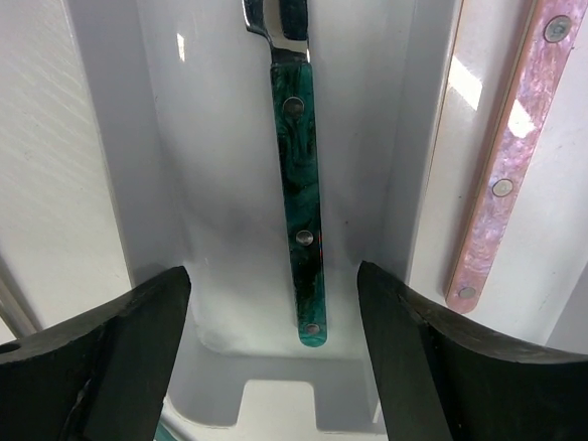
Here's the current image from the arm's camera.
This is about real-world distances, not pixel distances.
how far the spot at [66, 122] from the spot at [197, 172] Answer: 0.046 m
How far off is the spot at [97, 371] from the spot at [301, 237]? Answer: 0.076 m
Estimate how far the spot at [59, 353] lies from the spot at [56, 438] in the physical scene. Answer: 0.014 m
depth of the spot at [56, 438] Answer: 0.066 m
I'd like the distance from the camera to the spot at [59, 353]. Answer: 0.068 m
